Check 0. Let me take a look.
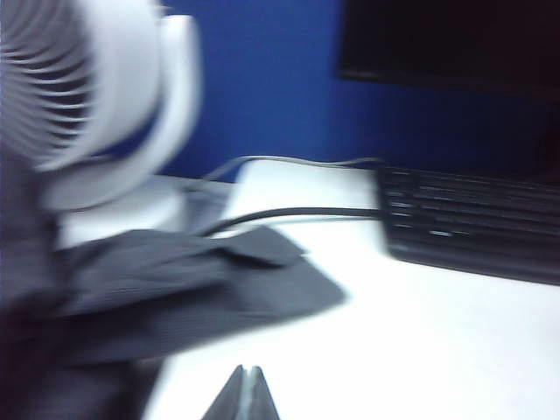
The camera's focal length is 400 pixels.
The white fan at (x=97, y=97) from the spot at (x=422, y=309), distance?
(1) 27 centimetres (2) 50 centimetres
(1)
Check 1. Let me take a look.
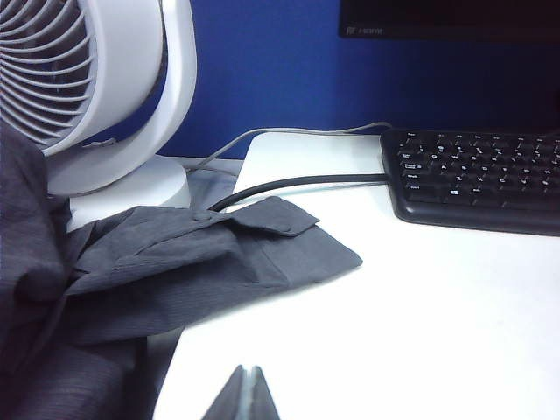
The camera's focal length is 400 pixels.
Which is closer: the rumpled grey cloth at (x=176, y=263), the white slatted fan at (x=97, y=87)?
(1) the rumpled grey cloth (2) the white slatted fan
(1)
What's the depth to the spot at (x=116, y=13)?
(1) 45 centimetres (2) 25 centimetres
(2)
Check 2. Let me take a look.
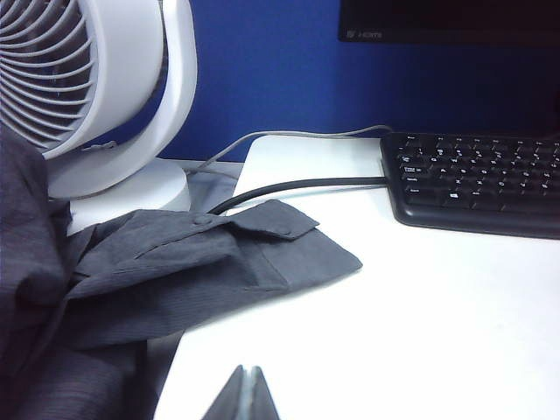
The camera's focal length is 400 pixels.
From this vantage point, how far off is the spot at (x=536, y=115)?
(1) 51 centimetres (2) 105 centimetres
(1)
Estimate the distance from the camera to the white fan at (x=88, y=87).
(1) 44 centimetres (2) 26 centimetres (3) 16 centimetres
(2)
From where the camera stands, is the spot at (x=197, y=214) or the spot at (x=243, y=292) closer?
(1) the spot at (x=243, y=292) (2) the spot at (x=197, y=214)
(1)
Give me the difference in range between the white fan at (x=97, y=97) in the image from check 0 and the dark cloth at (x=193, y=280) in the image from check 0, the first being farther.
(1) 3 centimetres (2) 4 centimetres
(2)
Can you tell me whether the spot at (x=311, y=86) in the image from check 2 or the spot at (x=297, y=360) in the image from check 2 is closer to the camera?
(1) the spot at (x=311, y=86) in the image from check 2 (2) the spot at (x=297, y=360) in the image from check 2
(2)
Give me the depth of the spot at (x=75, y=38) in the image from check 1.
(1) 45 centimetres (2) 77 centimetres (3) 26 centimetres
(3)
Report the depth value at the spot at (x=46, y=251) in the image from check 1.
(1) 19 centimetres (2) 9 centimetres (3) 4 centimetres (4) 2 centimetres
(1)
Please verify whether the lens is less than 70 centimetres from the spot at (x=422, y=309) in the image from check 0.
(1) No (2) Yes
(2)
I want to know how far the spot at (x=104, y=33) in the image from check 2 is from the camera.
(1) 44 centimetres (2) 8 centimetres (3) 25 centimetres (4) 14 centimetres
(3)
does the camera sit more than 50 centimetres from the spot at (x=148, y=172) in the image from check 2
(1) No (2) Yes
(1)
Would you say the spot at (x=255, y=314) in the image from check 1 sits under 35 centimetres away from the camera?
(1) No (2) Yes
(2)
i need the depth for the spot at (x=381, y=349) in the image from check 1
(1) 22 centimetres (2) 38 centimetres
(1)
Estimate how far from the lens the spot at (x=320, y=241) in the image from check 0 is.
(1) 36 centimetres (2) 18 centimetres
(1)
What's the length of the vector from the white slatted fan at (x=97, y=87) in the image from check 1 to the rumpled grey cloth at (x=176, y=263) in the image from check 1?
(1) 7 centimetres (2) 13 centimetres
(2)
